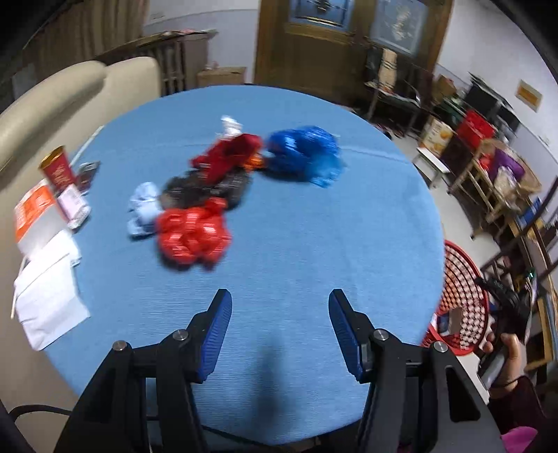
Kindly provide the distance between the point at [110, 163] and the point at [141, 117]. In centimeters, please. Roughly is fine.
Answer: 23 cm
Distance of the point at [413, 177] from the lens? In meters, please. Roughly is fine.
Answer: 0.37 m
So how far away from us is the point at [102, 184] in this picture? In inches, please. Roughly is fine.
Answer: 11 in
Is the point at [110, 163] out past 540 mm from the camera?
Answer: no
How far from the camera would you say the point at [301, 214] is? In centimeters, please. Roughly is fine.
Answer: 27 cm
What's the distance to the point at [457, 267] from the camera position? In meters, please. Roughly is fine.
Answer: 0.35 m
